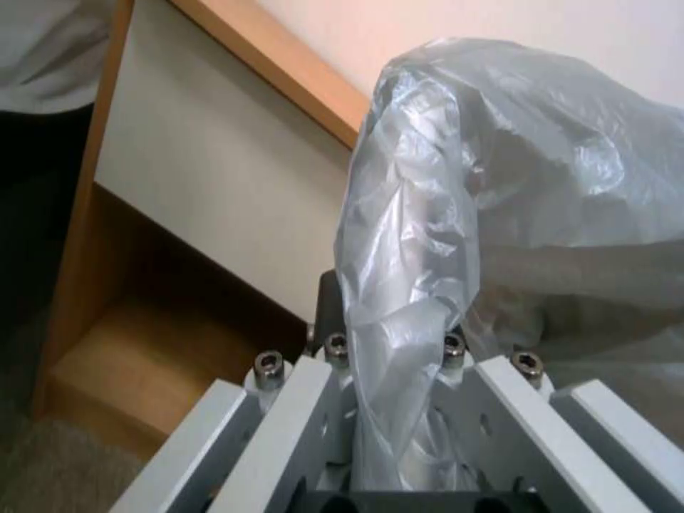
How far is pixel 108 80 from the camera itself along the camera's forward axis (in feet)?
0.992

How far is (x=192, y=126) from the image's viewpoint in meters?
0.314

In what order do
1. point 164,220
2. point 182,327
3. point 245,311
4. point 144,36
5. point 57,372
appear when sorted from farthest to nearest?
point 245,311 > point 182,327 > point 57,372 > point 164,220 > point 144,36

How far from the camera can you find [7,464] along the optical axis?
1.289 ft

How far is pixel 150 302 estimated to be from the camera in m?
0.561

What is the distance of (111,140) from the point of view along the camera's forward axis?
31.8 centimetres

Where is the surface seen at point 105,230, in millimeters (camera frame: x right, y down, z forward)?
(-276, -23, 396)

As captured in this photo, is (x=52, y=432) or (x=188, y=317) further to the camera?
(x=188, y=317)

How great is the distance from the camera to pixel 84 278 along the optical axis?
0.398m

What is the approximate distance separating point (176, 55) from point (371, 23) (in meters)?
0.389

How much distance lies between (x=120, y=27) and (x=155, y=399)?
346 millimetres

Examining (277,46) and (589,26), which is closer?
(277,46)

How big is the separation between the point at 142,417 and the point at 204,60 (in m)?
0.346

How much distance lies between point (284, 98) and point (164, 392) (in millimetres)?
359

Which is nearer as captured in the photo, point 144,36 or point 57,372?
point 144,36

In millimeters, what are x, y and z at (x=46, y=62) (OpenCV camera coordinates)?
(-276, -136, 318)

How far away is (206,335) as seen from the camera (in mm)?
584

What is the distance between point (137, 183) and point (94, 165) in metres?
0.041

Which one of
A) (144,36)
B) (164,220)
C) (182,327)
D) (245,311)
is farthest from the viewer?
(245,311)

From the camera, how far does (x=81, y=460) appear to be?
1.408 feet

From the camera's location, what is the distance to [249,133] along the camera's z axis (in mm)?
316

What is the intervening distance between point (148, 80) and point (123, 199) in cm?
9.3

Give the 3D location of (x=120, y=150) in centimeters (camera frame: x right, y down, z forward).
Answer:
(-21.0, -7.5, 32.2)
